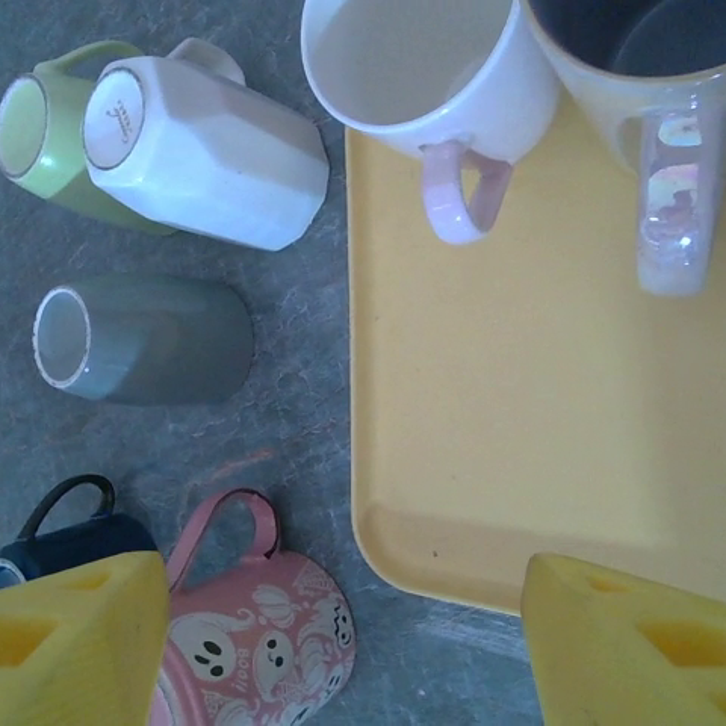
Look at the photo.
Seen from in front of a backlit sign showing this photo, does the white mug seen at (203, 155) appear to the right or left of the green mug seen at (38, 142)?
Right.

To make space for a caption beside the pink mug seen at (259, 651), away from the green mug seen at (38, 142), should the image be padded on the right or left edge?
Right.

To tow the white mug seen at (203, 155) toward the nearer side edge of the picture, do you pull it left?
Yes.

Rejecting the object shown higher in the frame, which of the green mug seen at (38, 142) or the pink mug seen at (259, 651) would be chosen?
The pink mug.

